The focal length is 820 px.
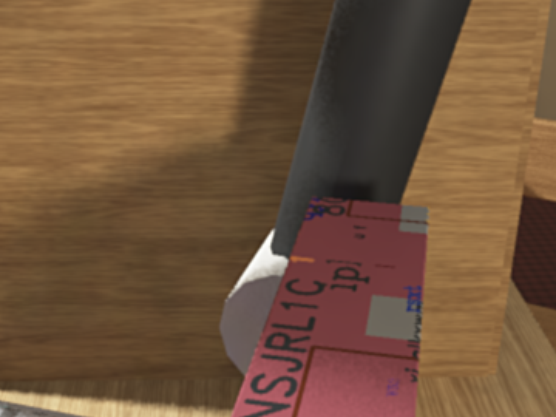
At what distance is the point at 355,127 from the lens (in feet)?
1.484

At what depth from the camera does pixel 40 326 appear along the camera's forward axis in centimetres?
70.6

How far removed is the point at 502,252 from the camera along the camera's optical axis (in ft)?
2.229

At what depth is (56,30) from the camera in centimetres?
59.0

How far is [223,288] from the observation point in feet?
2.267

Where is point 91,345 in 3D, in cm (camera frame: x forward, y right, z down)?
(71.5, -16.2, 11.9)

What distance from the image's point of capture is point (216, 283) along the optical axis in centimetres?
68.9

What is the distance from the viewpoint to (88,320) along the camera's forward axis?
0.704 m

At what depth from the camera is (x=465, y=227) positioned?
668 mm

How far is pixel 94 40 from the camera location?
594mm
